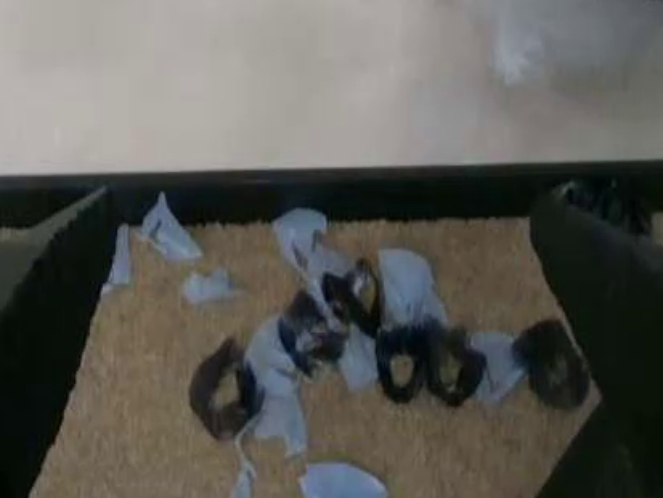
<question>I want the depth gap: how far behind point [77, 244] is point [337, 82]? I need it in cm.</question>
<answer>30.0 centimetres.</answer>
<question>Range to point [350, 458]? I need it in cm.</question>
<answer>40.2 centimetres.</answer>
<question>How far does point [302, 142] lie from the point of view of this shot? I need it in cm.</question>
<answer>43.7 centimetres.</answer>
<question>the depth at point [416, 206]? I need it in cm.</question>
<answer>48.5 centimetres.</answer>
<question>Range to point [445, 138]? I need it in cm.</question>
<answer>44.8 centimetres.</answer>
